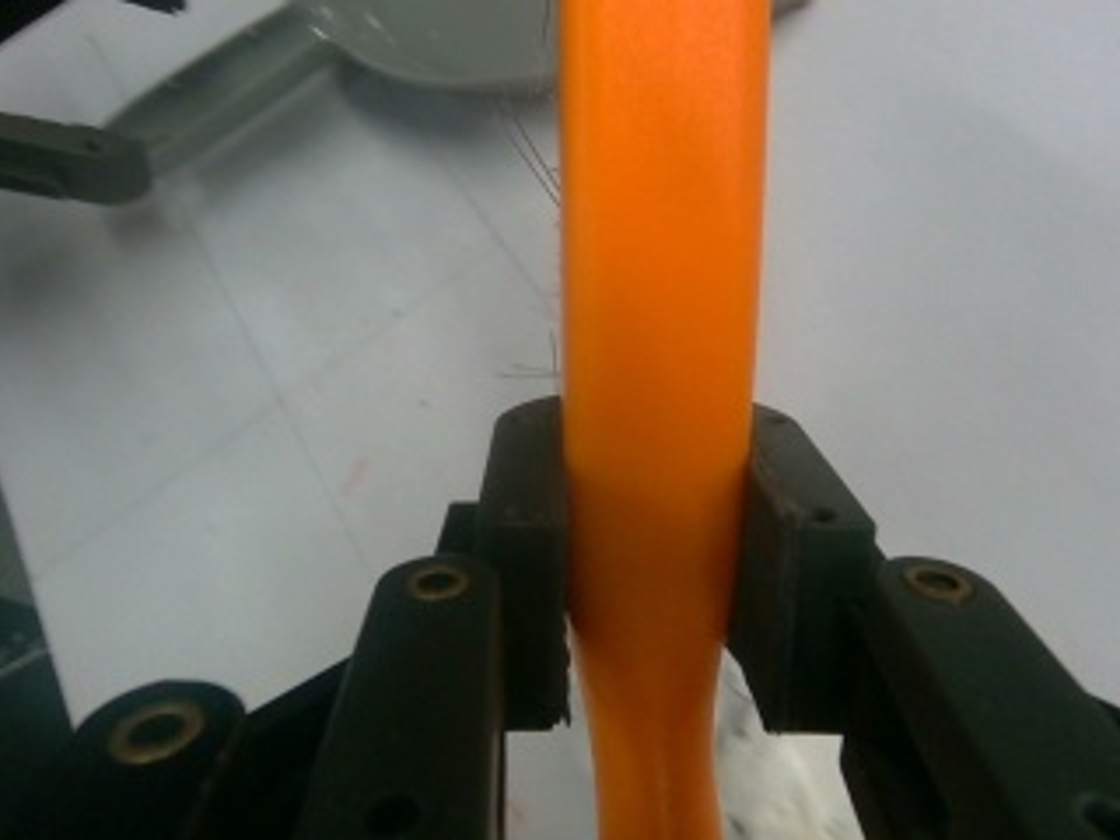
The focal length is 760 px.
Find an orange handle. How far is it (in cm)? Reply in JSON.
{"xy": [663, 68], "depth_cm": 7.7}
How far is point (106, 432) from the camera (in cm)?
26.8
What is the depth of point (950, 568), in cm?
7.4
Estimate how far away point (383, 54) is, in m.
0.256
